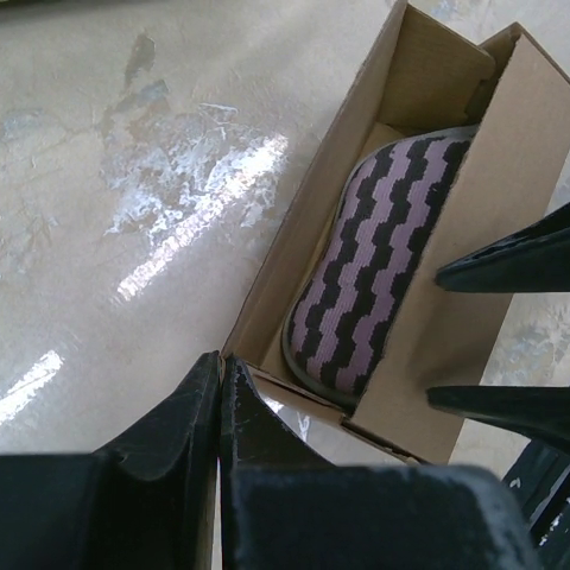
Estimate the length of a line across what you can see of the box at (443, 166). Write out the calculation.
Real span ≈ 18.1 cm
Edges: (328, 421), (506, 28)
Apparent span = sqrt((506 - 328)^2 + (421 - 28)^2) = 431 px
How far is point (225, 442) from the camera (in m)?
0.081
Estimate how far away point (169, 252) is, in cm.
25.5
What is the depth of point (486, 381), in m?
0.283
